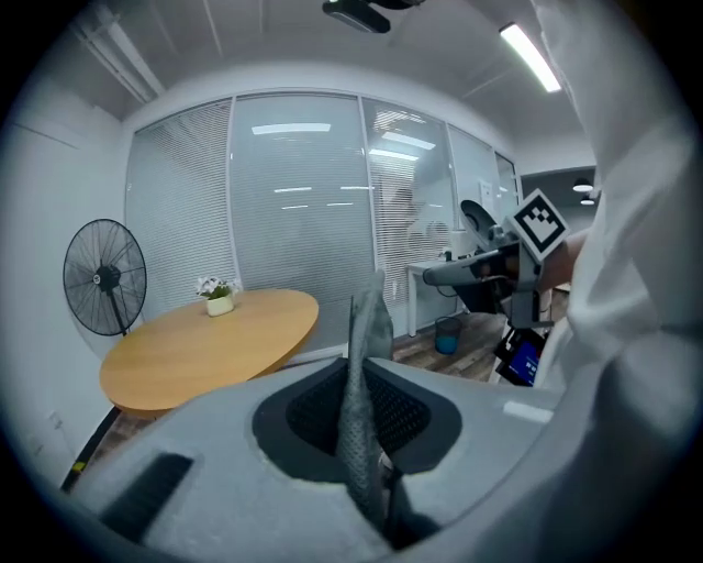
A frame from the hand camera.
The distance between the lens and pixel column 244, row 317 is 61.2 centimetres.
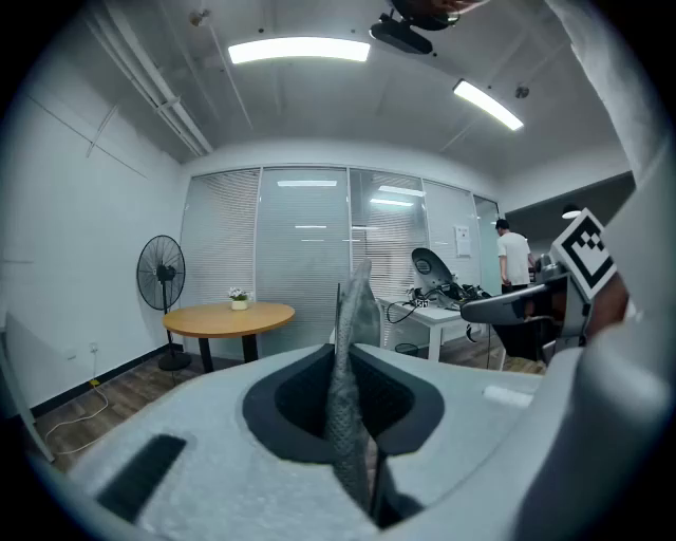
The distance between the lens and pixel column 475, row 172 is 232.2 centimetres.
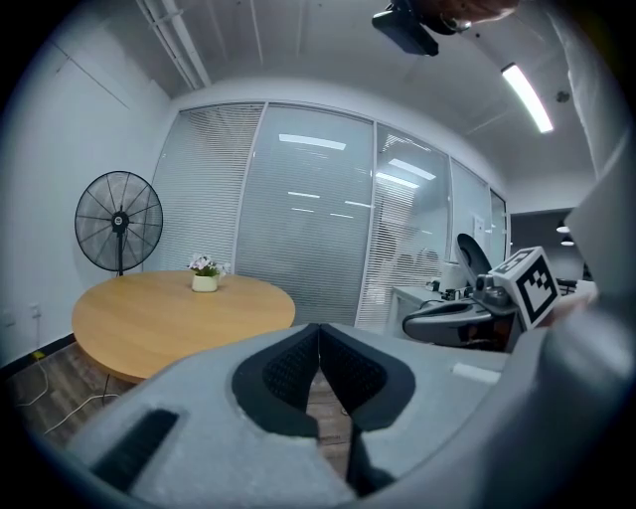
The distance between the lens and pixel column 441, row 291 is 105.6 centimetres.
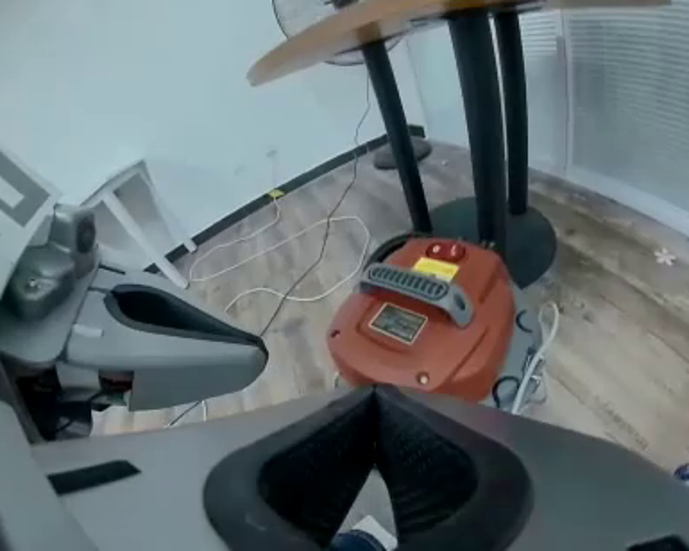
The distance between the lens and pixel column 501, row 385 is 28.2 centimetres.
